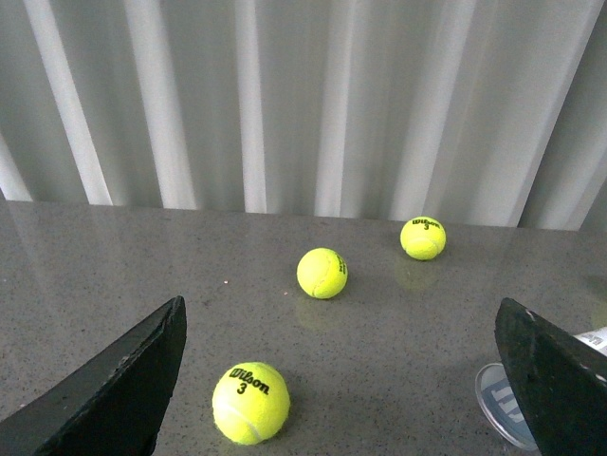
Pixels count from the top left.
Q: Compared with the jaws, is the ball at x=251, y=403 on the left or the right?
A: Left
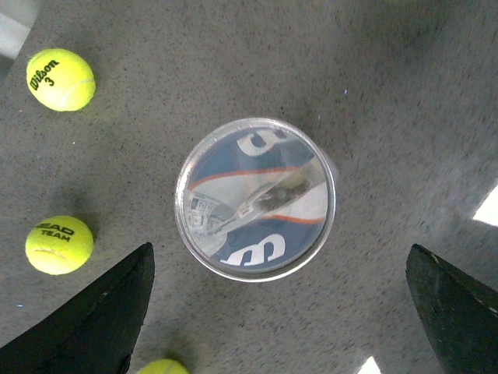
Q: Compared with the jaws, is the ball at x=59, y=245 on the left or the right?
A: Left
